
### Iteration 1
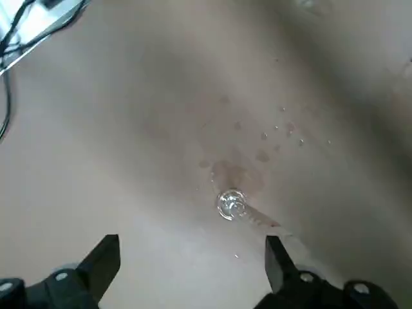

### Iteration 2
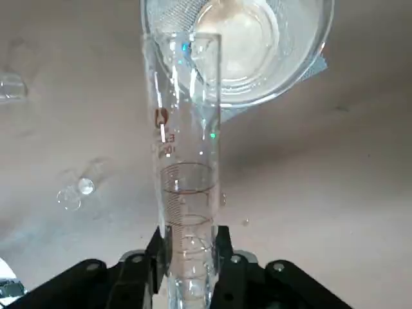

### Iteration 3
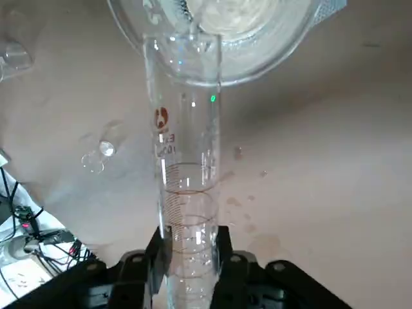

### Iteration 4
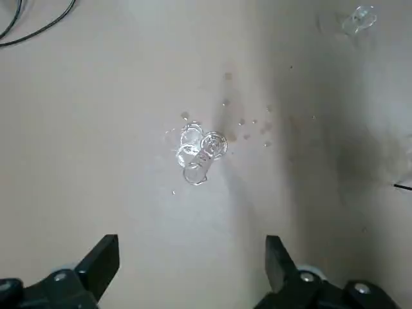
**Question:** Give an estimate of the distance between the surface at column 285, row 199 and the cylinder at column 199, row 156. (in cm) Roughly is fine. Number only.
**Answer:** 22

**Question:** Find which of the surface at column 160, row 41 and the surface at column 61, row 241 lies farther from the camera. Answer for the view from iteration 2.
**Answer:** surface at column 61, row 241

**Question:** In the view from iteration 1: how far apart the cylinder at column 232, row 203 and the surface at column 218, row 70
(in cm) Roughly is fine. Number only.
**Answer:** 25

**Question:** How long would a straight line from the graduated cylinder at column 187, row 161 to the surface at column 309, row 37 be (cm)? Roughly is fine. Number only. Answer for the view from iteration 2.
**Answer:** 20

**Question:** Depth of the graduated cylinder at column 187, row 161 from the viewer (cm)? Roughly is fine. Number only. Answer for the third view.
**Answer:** 10

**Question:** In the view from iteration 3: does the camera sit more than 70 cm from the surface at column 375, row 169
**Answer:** nope

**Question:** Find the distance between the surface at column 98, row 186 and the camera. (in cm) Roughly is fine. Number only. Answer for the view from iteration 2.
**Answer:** 43

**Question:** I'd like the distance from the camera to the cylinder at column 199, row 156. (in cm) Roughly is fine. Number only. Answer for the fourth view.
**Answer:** 57

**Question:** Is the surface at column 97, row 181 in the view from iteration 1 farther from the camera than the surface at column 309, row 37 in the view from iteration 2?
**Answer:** yep

